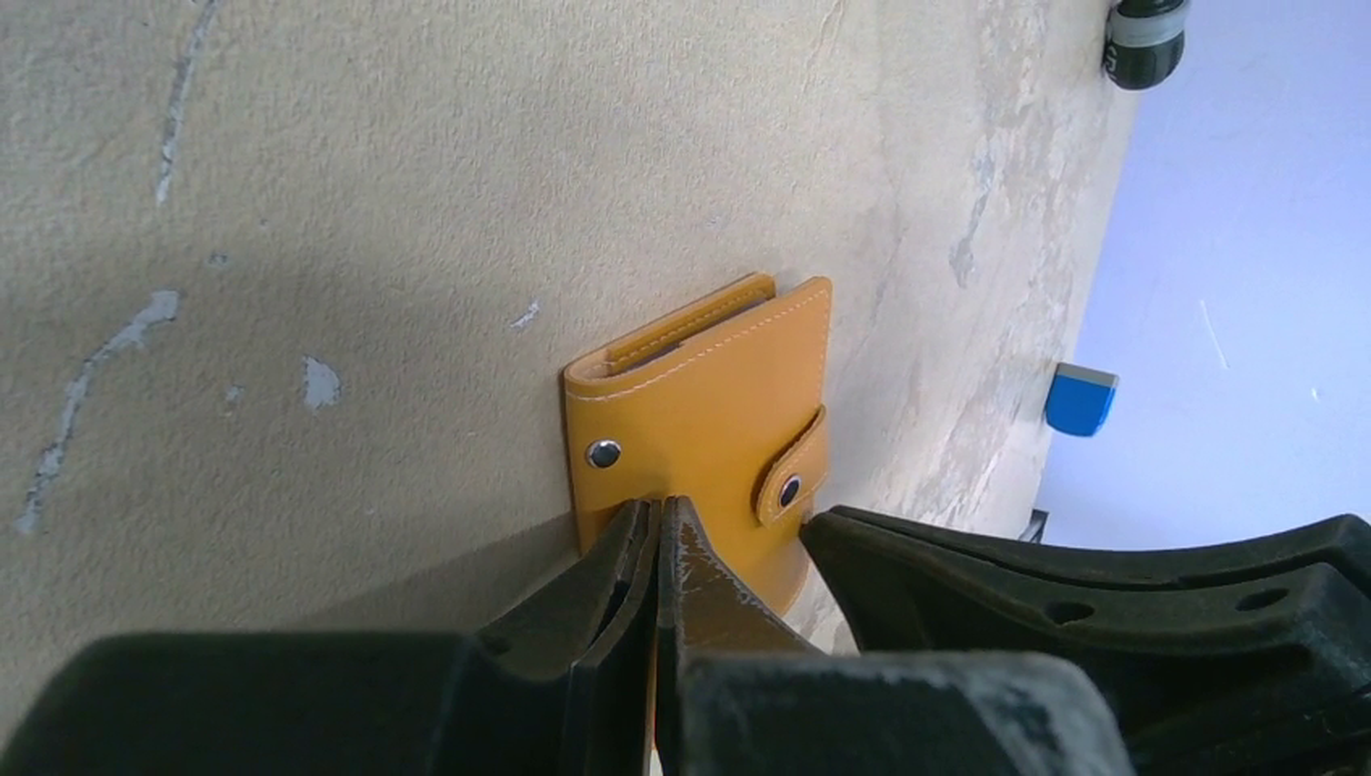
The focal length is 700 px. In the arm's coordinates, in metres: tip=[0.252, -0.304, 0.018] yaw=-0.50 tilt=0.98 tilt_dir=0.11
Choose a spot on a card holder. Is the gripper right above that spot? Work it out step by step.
Card holder: at (697, 419)
Where the gripper would land: (617, 494)
Offset right in the picture ≈ 0.012 m
Offset up in the picture ≈ 0.018 m
Picture right, in the arm's axes = (cos(yaw), sin(yaw)) = (cos(-0.50), sin(-0.50)) = (0.878, -0.479)
Picture up, in the arm's axes = (-sin(yaw), cos(yaw)) = (0.479, 0.878)
Move = offset right × picture right + offset up × picture up = 0.012 × (0.878, -0.479) + 0.018 × (0.479, 0.878) = (0.019, 0.010) m
Target = tip + move = (0.252, -0.304) + (0.019, 0.010) = (0.271, -0.294) m
Distance to move = √(0.019² + 0.010²) = 0.021 m
Lined up (within 0.02 m)? 0.021 ≥ 0.02, so no
